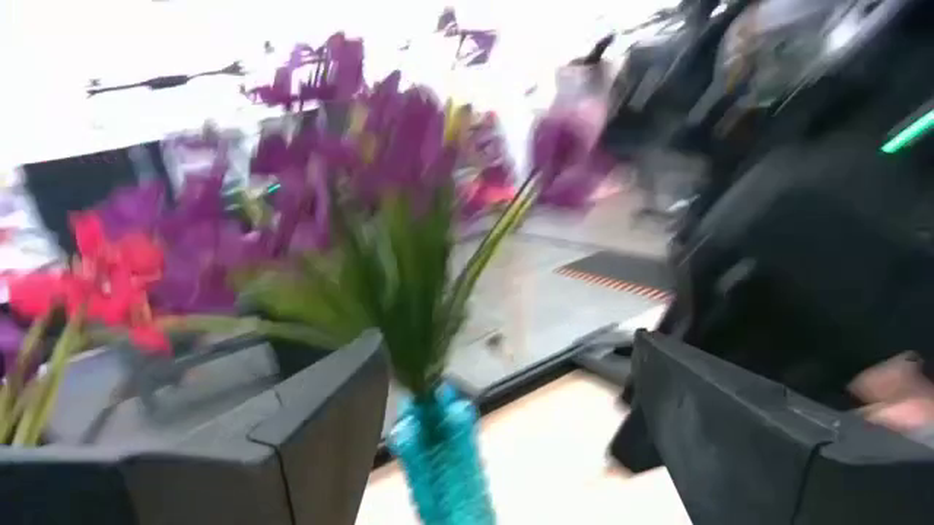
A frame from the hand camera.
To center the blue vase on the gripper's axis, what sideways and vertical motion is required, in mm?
33 millimeters to the left and 134 millimeters down
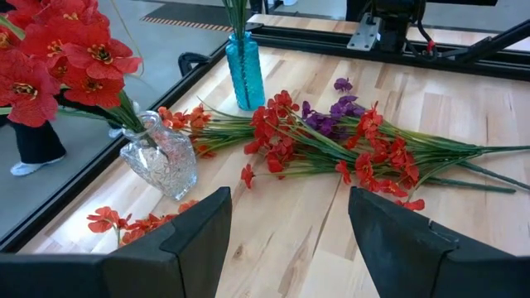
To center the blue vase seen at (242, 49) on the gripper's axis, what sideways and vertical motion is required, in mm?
52 millimeters to the left and 63 millimeters up
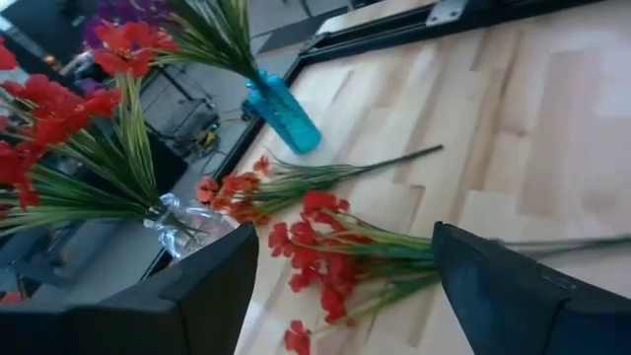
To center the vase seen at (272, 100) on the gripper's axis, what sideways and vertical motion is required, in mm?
73 millimeters to the left and 11 millimeters up
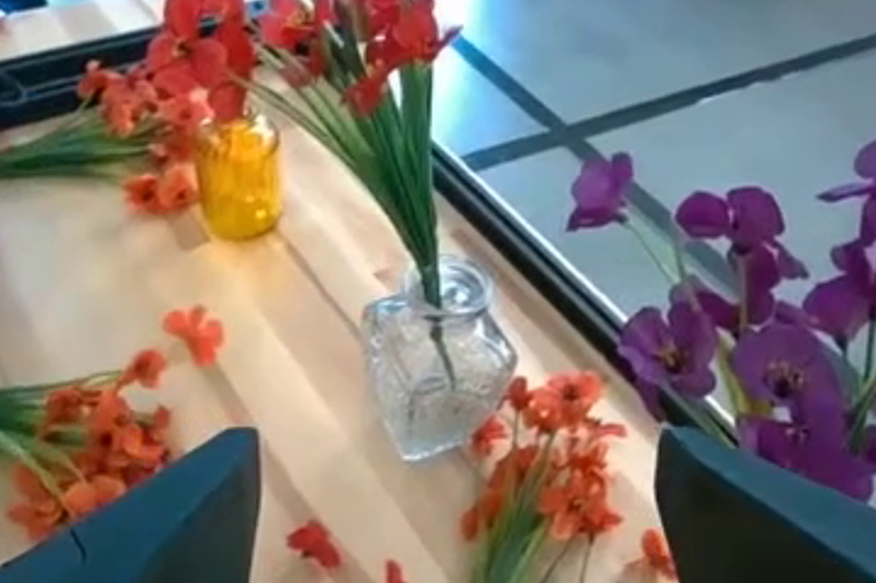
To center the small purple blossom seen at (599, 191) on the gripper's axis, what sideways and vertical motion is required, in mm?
54 millimeters to the right and 8 millimeters up
